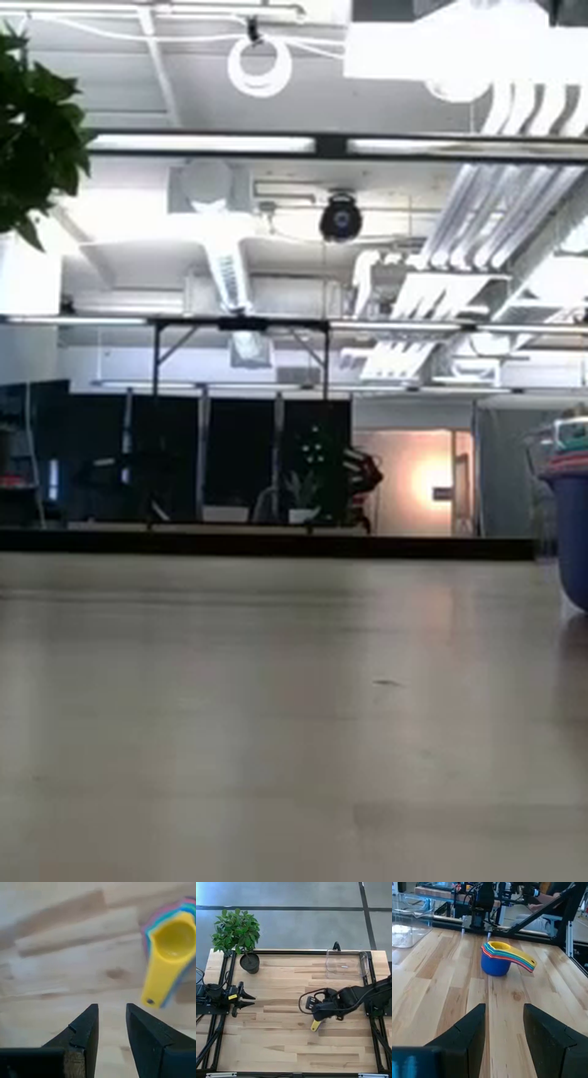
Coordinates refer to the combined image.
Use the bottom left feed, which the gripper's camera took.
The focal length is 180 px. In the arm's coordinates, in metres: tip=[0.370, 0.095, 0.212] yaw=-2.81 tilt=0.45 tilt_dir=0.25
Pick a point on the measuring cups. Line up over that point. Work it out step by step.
Measuring cups: at (176, 942)
Spot straight below the gripper: (153, 963)
Offset right in the image ≈ 0.025 m
Offset up in the image ≈ 0.029 m
Image right, in the arm's axes = (cos(yaw), sin(yaw)) = (cos(-2.81), sin(-2.81)) = (-0.946, -0.326)
Image up, in the arm's axes = (-sin(yaw), cos(yaw)) = (0.326, -0.946)
Move = offset right × image right + offset up × image up = 0.025 × (-0.946, -0.326) + 0.029 × (0.326, -0.946) = (-0.014, -0.036) m
Goal = tip + move = (0.370, 0.095) + (-0.014, -0.036) = (0.356, 0.059) m
Length of the move = √((-0.014)² + (-0.036)²) = 0.039 m
Lined up already (within 0.02 m)? 0.039 ≥ 0.02, so no
